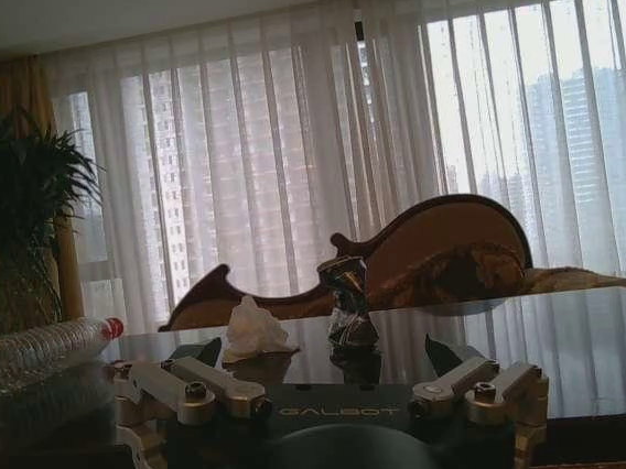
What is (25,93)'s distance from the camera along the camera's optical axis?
2.591m

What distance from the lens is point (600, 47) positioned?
2417 mm

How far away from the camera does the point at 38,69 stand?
2.607 m

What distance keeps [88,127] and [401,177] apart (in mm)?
1972

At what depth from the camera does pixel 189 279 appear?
2585 millimetres

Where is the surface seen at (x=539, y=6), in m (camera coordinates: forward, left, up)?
(2.461, -1.269, 1.282)

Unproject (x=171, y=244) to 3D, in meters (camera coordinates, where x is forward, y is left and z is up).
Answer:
(2.613, 0.861, -0.063)

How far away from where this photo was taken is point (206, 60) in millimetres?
2630

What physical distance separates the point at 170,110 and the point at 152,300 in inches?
46.02

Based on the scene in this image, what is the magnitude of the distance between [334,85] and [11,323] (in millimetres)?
2076

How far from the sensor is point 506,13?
248.4cm

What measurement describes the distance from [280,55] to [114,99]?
3.546 feet

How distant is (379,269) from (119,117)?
192.1 centimetres

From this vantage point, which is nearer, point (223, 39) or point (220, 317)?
point (220, 317)

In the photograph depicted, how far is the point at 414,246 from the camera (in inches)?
72.41

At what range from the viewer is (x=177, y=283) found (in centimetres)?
260.2

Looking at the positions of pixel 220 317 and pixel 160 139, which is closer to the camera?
pixel 220 317

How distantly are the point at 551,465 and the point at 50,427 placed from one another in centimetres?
34.6

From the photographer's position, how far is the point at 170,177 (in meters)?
2.627

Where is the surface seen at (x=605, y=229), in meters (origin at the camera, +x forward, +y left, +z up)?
(2.373, -1.600, 0.027)
